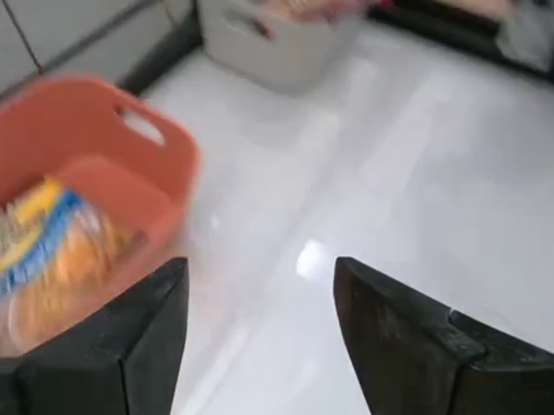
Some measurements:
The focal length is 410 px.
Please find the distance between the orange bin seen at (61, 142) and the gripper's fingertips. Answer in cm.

26.3 centimeters

